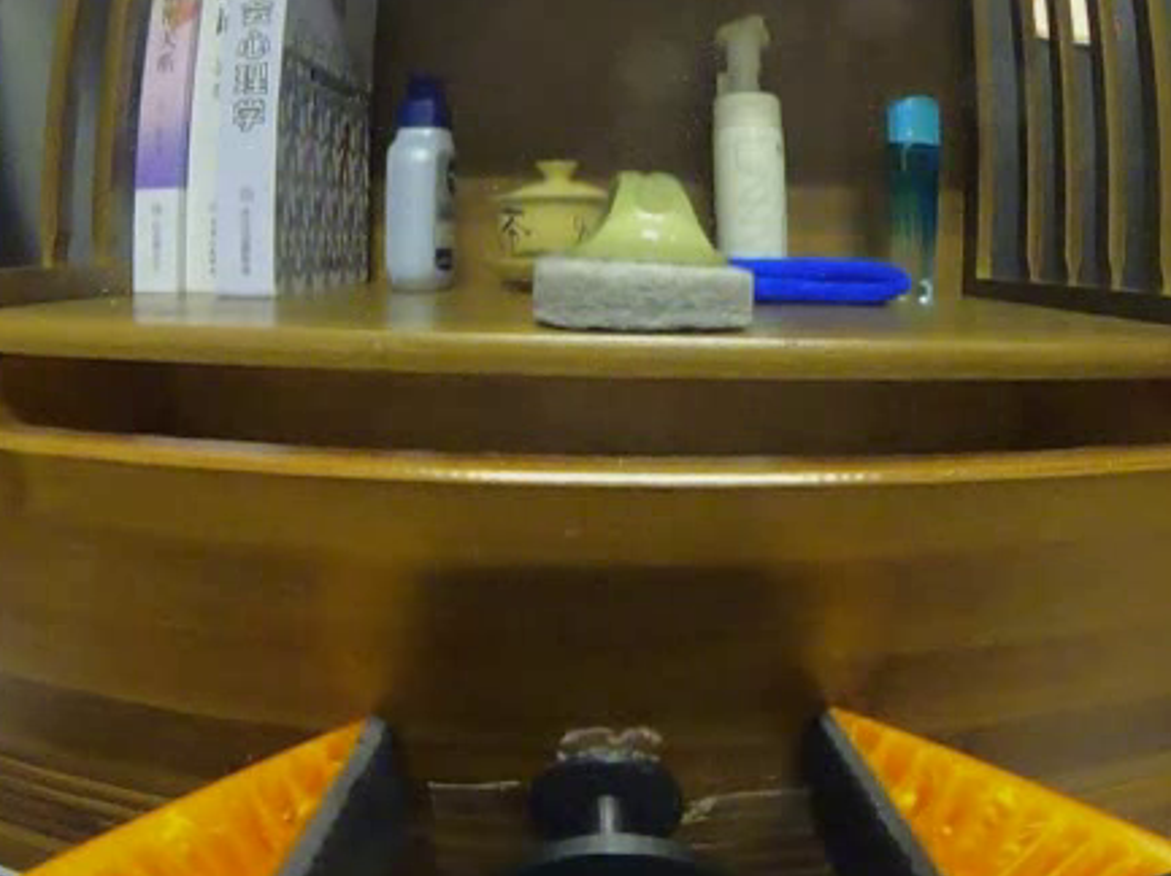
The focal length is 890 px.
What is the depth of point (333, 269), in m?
0.501
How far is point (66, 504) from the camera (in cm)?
13.8
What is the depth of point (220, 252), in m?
0.408
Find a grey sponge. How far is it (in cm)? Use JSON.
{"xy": [642, 298], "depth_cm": 27.6}
